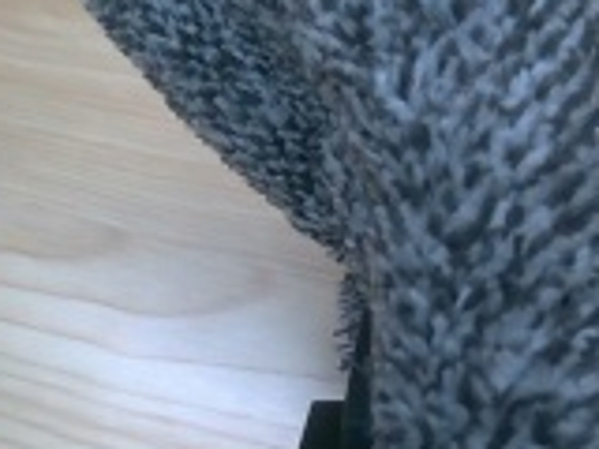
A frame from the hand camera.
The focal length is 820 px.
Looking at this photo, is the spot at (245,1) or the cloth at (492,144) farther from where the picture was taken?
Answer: spot at (245,1)
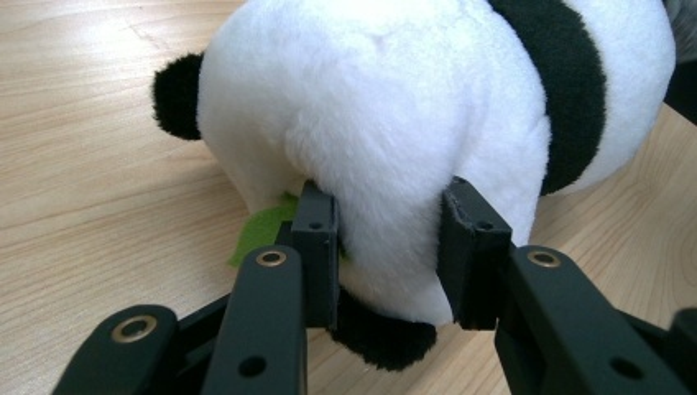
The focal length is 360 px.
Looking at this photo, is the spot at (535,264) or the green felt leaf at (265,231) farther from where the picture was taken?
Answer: green felt leaf at (265,231)
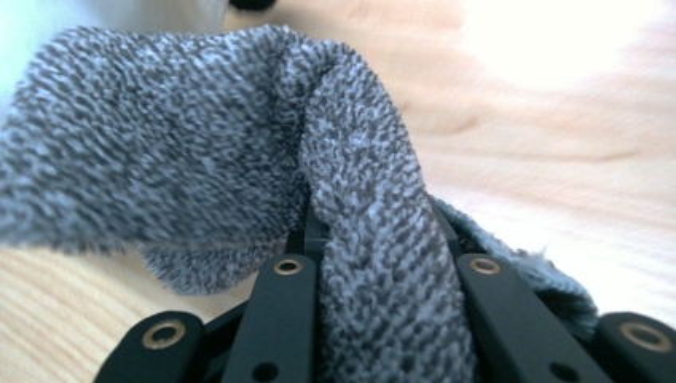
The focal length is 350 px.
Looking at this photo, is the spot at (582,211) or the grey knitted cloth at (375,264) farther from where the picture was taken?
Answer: spot at (582,211)
